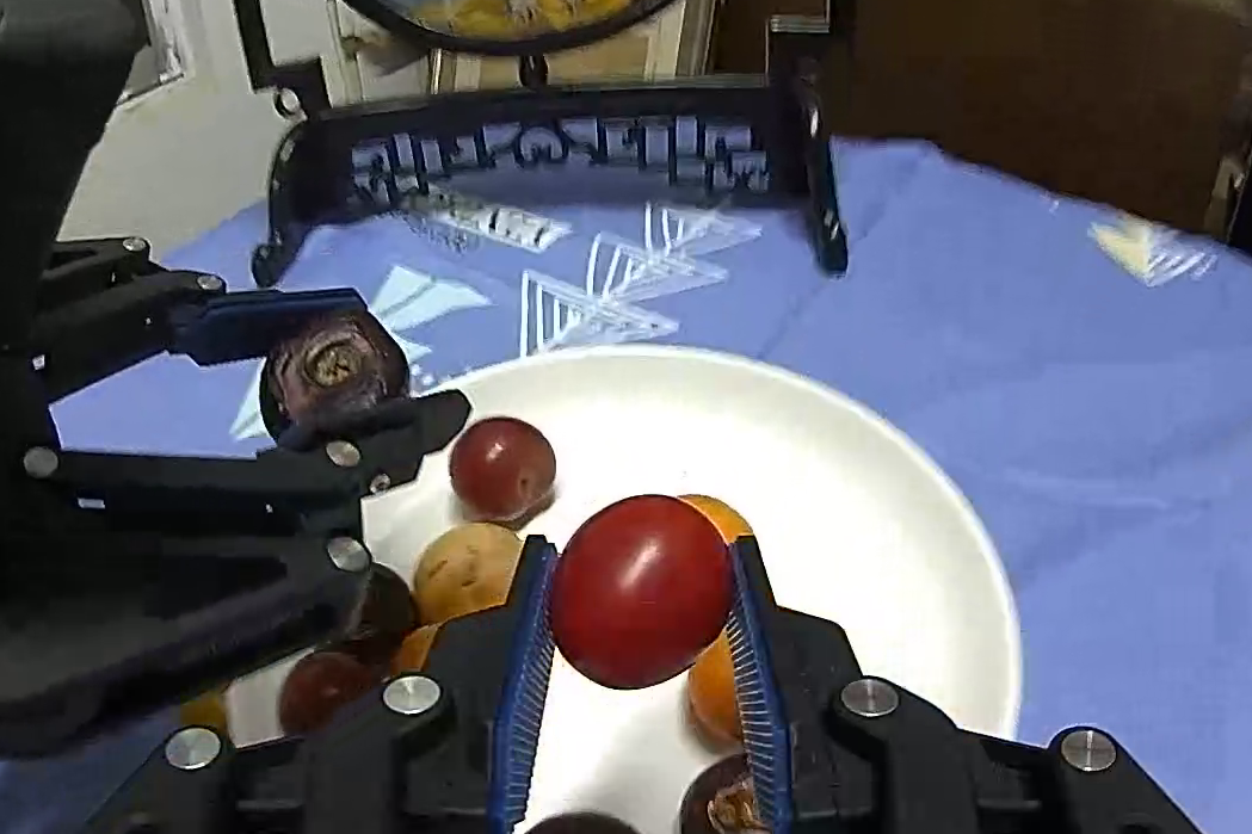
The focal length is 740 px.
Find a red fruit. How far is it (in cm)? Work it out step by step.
Location: (641, 585)
Edges: (569, 661), (709, 521)
Apparent size = √((709 − 569)² + (661 − 521)²) = 198 px
Physical size ≈ 3.1 cm
Distance = focal length × physical size / apparent size = 740 × 3.1 / 198 = 11.6 cm
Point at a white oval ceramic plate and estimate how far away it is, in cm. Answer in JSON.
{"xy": [867, 537], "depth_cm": 25.9}
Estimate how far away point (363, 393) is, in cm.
17.2
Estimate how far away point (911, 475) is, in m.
0.258
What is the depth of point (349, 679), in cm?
18.7
